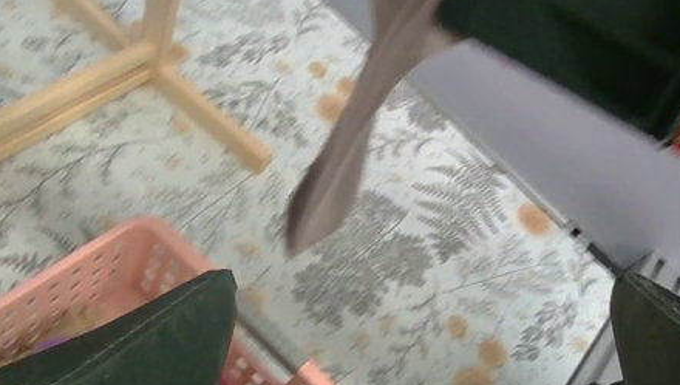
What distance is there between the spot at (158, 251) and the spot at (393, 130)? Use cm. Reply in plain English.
It comes to 31.6 centimeters.

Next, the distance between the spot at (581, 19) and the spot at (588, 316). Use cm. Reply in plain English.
approx 50.1 centimeters

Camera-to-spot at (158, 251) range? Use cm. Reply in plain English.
About 45.4 centimeters from the camera.

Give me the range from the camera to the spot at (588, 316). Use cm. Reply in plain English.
The spot at (588, 316) sits about 64.2 centimeters away.

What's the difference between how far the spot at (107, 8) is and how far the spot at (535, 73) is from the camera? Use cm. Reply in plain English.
Looks like 44.2 centimeters.

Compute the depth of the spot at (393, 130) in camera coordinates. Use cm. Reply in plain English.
It's about 69.7 centimeters away.

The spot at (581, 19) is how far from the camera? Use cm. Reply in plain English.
Depth: 20.8 centimeters.

